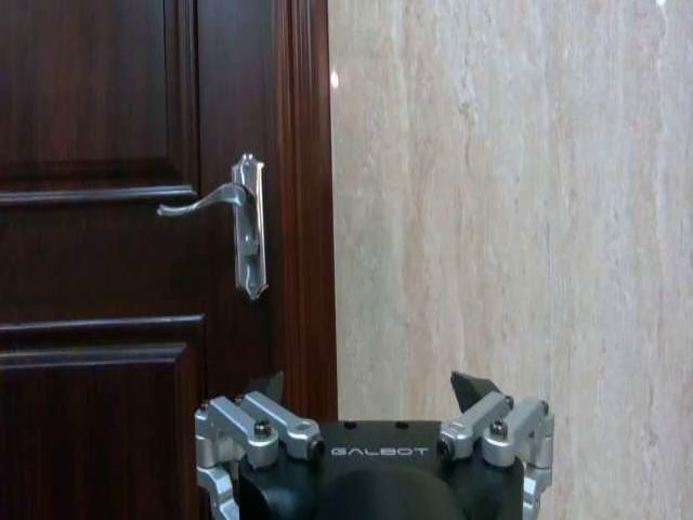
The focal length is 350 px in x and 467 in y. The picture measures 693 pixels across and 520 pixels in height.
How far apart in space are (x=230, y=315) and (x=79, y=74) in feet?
1.070

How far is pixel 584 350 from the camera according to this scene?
39.7 cm

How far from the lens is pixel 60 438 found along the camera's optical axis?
49.3 centimetres

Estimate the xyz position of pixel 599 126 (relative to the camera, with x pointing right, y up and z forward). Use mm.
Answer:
(282, 116, 393)

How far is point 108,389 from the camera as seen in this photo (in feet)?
1.615

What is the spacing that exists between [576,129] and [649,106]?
0.277 feet

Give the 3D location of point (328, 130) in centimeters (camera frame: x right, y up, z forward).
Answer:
(-2.1, 10.5, 36.6)

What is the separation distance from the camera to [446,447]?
128 mm

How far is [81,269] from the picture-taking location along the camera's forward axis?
1.599 ft

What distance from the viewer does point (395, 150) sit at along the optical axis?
1.282ft

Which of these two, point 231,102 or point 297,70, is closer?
point 297,70

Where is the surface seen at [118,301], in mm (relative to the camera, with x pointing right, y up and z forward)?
(-323, -39, 489)

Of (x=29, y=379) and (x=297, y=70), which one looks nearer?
(x=297, y=70)

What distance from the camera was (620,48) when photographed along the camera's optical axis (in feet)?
1.286

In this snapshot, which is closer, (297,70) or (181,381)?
(297,70)

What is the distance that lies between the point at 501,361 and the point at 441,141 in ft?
0.650

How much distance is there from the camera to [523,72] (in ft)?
1.282

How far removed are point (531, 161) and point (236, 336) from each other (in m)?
0.408

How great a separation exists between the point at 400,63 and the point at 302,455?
1.152ft

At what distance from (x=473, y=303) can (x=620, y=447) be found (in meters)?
0.213

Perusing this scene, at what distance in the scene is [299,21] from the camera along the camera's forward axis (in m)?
0.369
